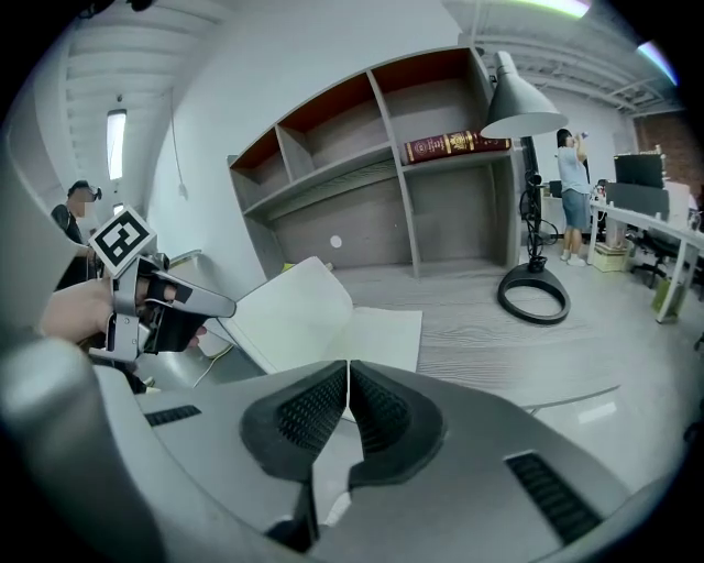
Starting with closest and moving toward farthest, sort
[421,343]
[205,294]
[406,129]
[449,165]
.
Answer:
[205,294], [421,343], [449,165], [406,129]

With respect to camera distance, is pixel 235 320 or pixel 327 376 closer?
pixel 327 376

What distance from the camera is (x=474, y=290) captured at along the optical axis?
0.31 meters

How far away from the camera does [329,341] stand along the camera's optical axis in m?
0.29

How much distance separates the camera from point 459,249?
1.558 feet

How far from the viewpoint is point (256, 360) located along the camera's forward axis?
0.615 ft

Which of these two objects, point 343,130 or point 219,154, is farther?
point 219,154

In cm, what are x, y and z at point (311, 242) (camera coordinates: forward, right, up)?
(69.2, -17.2, 15.7)

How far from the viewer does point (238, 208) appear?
0.80 metres

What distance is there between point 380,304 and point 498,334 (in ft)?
0.78

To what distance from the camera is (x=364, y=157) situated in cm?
36.8

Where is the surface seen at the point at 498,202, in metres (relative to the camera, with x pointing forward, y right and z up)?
(0.342, 0.399, 0.208)

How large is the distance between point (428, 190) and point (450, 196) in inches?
2.65

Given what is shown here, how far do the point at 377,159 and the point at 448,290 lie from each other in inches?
15.53

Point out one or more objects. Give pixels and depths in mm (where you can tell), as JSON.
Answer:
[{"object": "person", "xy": [573, 199]}, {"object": "red book", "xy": [455, 145], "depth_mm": 246}]

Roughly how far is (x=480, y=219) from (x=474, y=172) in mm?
139

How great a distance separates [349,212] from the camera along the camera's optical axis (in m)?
0.57

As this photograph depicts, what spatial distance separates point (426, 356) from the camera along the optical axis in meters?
0.21
